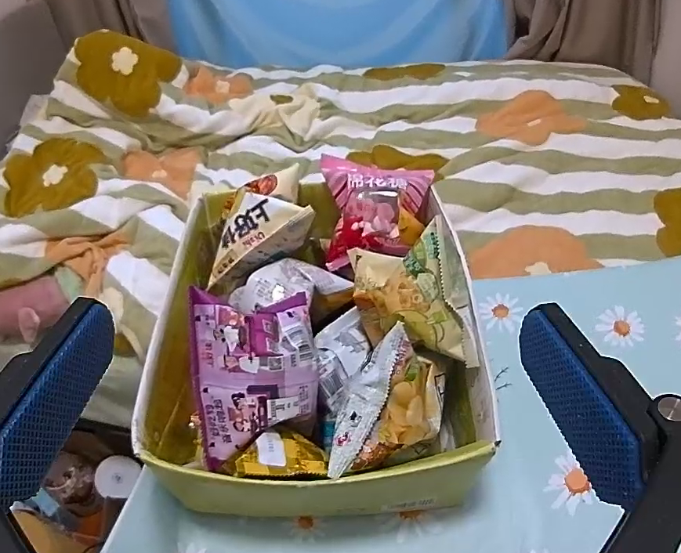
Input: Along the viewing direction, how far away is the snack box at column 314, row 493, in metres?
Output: It's roughly 0.313 m from the lens.
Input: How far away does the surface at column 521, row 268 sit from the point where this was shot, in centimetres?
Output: About 80.6 cm.
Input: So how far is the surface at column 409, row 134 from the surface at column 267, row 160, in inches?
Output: Straight line: 13.7 in.
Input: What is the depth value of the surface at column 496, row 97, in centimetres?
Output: Depth: 117.8 cm.
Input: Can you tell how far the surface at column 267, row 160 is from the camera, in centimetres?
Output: I'd say 109.7 cm.
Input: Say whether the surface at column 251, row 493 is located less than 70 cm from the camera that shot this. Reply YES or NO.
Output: YES
